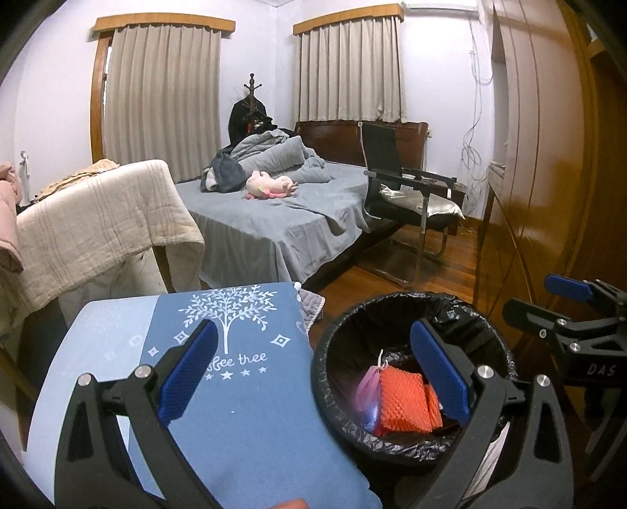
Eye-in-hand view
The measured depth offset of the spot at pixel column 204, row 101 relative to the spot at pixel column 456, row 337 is 187 cm.
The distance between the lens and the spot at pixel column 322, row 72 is 244 cm.
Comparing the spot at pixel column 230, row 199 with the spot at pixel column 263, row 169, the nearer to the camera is the spot at pixel column 230, row 199.
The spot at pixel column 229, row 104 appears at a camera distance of 258 cm.
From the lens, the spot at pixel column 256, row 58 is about 251 cm away.
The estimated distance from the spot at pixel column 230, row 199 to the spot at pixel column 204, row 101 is 195 cm.
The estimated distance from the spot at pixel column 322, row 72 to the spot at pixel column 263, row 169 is 196 cm.
